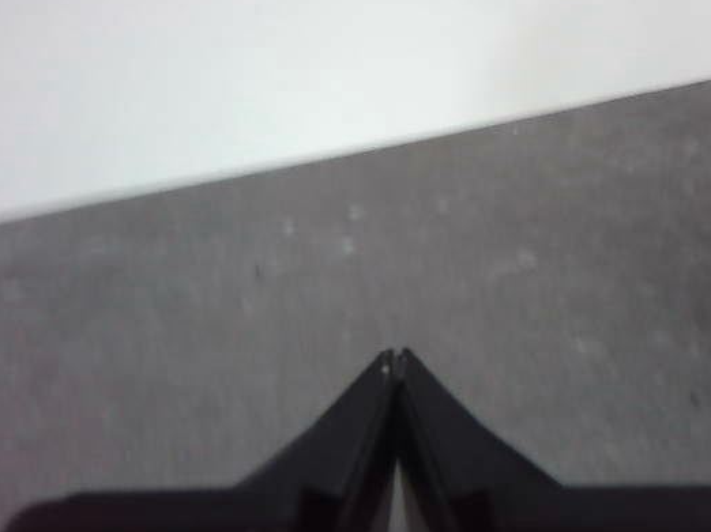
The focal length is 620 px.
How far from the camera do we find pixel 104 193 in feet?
2.455

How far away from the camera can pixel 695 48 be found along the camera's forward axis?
777 millimetres

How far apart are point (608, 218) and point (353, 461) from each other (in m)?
0.459

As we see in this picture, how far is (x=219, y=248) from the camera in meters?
0.564

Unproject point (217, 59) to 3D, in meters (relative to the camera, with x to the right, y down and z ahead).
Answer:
(-0.154, -0.233, 0.699)

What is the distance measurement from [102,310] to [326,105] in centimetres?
37.0

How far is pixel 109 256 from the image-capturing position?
589 millimetres

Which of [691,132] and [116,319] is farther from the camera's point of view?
[691,132]

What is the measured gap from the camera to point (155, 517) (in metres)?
0.056

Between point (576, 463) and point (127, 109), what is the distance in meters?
0.617

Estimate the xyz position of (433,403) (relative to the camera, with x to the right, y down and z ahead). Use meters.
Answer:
(0.013, 0.023, 0.104)

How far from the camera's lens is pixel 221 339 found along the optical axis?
1.411 ft

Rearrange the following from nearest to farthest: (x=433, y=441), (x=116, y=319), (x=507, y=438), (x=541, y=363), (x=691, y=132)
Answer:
1. (x=433, y=441)
2. (x=507, y=438)
3. (x=541, y=363)
4. (x=116, y=319)
5. (x=691, y=132)

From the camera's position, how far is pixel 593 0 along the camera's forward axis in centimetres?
73.1

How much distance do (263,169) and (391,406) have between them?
2.188ft

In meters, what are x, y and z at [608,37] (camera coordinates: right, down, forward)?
(0.318, -0.288, 0.754)

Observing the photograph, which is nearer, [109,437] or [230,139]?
[109,437]

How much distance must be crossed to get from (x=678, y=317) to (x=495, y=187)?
0.255 metres

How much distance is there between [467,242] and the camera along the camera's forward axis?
0.496 metres

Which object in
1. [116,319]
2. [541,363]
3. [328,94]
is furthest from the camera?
[328,94]

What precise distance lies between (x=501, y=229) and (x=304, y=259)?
166 millimetres

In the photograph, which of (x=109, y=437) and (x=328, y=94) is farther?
(x=328, y=94)

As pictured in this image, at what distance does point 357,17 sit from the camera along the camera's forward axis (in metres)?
0.701
